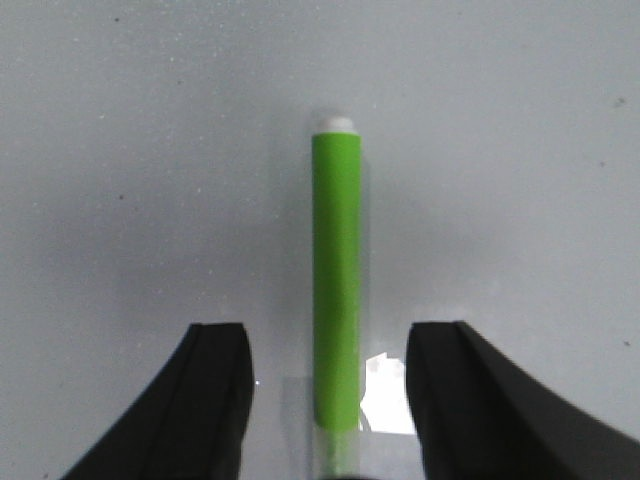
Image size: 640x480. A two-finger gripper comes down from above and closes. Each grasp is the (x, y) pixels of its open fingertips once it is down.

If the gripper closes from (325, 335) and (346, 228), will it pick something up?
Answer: No

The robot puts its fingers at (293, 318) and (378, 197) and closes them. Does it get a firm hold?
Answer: No

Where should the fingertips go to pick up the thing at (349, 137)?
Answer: [[281, 282], [390, 282]]

